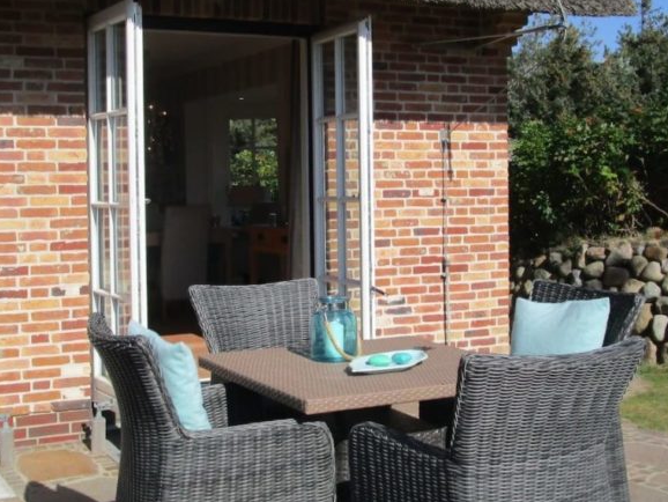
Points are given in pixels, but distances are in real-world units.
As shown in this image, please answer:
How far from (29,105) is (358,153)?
177 cm

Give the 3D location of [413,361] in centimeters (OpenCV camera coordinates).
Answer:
(28, 40, 391)

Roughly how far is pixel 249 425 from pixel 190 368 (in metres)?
0.28

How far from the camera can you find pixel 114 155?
532cm

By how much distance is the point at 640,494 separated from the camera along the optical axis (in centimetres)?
487

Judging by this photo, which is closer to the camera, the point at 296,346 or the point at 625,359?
the point at 625,359

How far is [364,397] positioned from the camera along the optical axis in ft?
11.4

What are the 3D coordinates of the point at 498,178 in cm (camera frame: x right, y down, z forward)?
(104, -46, 685)

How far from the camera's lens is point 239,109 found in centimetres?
1121

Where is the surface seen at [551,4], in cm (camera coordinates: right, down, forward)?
(122, -138, 603)

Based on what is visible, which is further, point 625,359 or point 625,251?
point 625,251

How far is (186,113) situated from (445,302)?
5742 mm

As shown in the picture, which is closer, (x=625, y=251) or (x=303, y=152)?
(x=303, y=152)

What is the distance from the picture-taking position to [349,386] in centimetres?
359

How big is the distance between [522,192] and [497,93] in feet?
10.1

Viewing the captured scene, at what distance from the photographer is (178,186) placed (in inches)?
464

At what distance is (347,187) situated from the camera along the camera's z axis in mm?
6057

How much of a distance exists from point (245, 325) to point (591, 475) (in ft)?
6.56

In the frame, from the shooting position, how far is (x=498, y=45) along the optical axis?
21.8ft

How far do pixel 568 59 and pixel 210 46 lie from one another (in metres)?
10.6

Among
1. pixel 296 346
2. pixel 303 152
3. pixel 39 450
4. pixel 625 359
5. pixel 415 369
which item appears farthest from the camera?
pixel 303 152

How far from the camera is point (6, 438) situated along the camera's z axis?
17.2 ft

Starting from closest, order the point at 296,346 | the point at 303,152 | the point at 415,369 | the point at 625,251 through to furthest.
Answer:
the point at 415,369 < the point at 296,346 < the point at 303,152 < the point at 625,251
